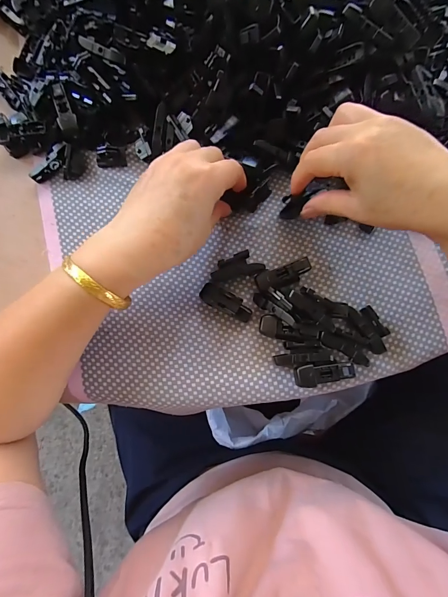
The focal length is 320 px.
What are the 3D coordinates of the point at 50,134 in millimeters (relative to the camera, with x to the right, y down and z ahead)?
(-160, -151, 290)

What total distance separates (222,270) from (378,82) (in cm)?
20.4

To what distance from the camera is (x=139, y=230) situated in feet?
0.683

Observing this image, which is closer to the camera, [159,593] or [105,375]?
[159,593]

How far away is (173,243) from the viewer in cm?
21.1

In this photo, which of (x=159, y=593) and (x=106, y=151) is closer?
(x=159, y=593)

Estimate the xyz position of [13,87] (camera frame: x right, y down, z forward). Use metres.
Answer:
(-0.208, -0.209, 0.311)

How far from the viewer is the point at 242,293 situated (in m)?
0.279

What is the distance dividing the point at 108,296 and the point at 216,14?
9.10 inches

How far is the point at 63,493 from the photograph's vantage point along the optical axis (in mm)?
1017

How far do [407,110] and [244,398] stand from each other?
0.274 meters

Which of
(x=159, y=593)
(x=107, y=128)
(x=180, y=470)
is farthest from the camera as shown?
(x=180, y=470)

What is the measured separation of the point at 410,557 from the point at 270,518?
4.02 inches

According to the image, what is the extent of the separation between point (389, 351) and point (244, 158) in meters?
0.204

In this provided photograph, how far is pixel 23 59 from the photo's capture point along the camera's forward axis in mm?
316

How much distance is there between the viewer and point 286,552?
242 mm

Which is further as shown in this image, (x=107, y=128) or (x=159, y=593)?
(x=107, y=128)

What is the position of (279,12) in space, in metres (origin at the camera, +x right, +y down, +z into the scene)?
(0.042, -0.217, 0.240)

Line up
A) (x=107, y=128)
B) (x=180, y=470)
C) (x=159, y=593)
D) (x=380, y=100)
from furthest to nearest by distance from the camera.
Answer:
(x=180, y=470) > (x=107, y=128) > (x=380, y=100) > (x=159, y=593)

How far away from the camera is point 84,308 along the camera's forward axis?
8.18 inches

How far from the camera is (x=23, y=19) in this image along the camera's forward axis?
32.0cm

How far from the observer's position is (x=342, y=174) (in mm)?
219

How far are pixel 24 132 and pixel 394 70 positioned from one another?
13.19 inches
